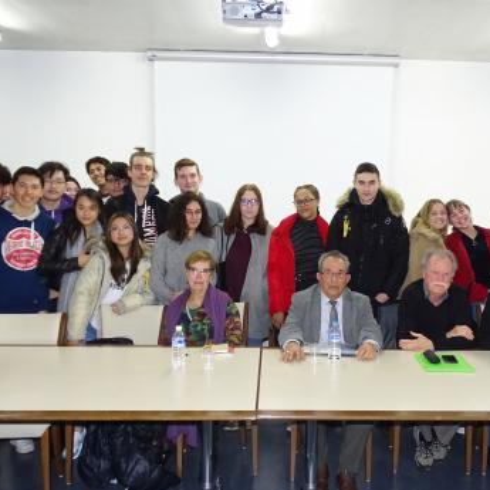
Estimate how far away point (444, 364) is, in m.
2.752
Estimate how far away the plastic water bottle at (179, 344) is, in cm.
279.5
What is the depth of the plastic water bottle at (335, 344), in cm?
286.7
